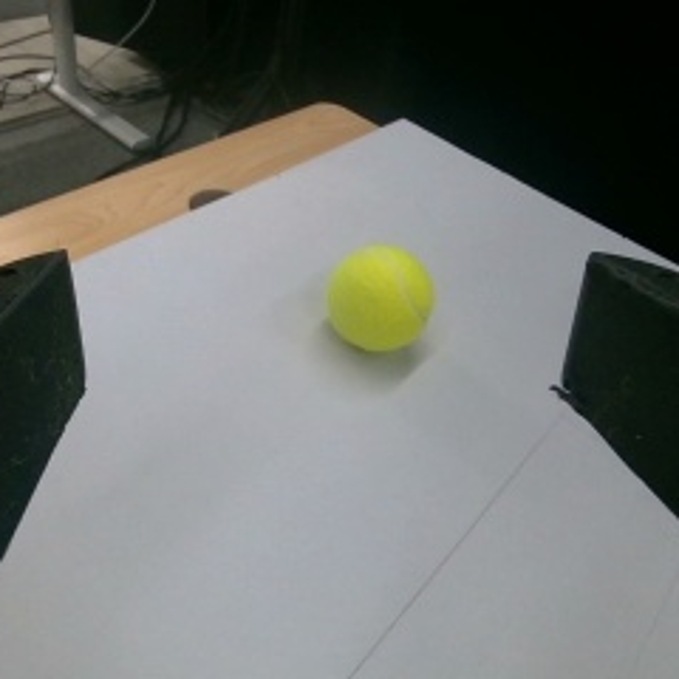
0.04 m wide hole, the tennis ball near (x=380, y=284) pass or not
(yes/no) No
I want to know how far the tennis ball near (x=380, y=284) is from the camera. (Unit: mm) Approximately 361 mm
